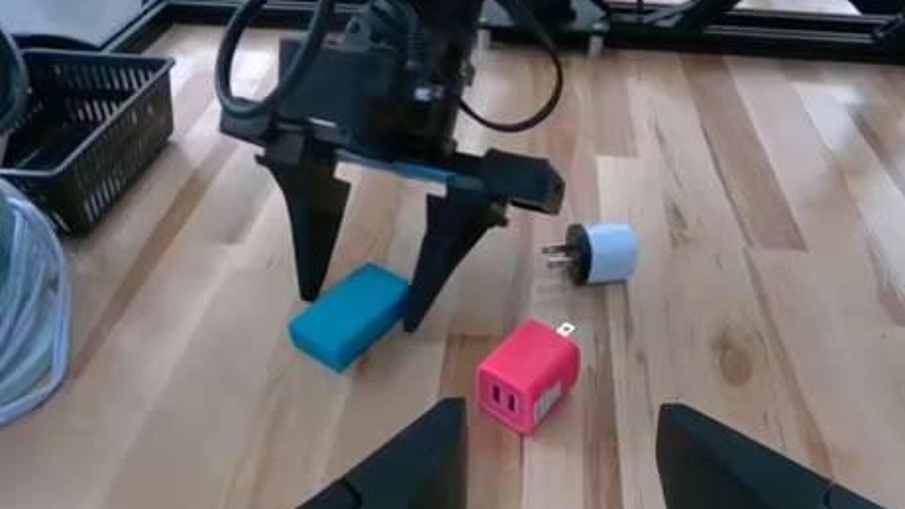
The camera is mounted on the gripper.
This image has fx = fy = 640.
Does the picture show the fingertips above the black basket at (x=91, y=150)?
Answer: Nope
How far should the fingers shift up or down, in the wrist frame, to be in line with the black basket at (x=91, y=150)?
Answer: Up by 27 mm
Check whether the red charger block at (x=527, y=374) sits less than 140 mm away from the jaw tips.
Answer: Nope
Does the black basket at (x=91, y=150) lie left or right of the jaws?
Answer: Left
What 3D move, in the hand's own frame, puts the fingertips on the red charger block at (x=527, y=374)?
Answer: Left by 1 mm / down by 65 mm / forward by 174 mm
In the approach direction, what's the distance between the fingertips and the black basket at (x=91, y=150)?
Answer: Approx. 301 mm
